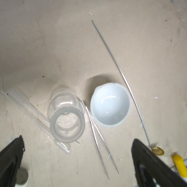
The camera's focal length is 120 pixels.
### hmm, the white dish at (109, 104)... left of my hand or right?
Right

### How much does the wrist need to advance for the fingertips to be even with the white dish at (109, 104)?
9.0 centimeters

